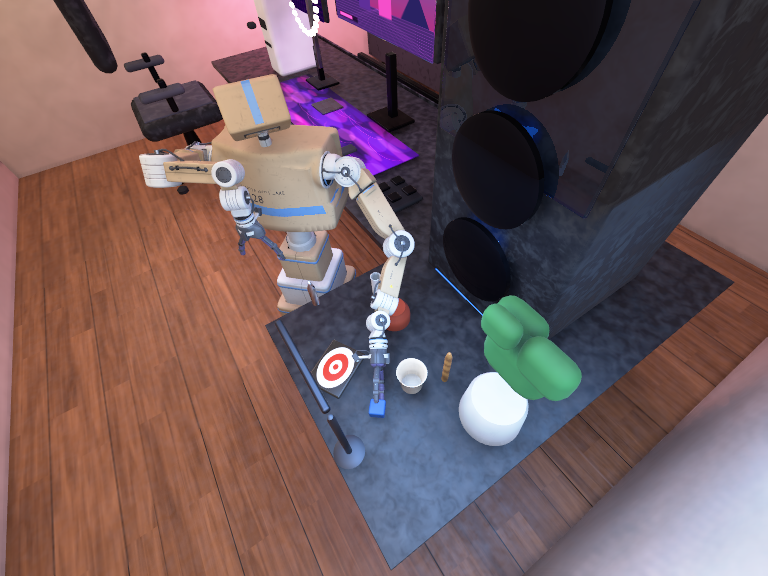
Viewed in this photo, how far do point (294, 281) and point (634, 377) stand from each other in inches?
73.37

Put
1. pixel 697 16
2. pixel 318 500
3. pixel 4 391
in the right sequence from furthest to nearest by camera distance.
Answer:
pixel 4 391 → pixel 318 500 → pixel 697 16

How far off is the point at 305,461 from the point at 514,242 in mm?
1453

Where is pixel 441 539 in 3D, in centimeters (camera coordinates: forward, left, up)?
(151.2, -24.8, -108.6)

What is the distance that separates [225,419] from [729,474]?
6.561 ft

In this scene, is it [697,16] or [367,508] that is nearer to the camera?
[697,16]

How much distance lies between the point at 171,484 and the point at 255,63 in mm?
3141

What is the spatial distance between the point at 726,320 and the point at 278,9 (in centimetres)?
352.0

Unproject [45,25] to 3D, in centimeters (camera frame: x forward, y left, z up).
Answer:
(291.3, 281.6, 218.4)

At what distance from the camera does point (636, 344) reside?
47.92 inches

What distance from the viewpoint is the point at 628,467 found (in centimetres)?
163.8

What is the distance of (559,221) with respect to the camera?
807 mm

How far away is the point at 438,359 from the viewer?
122.4cm

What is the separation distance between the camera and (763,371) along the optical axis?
1.437 metres

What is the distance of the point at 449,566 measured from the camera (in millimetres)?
1455

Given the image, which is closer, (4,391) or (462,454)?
(462,454)

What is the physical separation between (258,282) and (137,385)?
0.921m

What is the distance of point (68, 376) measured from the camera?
209.1cm

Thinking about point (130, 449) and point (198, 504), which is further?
point (130, 449)

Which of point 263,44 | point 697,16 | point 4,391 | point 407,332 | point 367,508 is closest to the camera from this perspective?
point 697,16

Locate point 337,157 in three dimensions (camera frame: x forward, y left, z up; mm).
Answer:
(1135, 151, 423)

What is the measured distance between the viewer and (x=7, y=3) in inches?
107.74

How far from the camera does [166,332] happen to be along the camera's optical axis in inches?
88.36
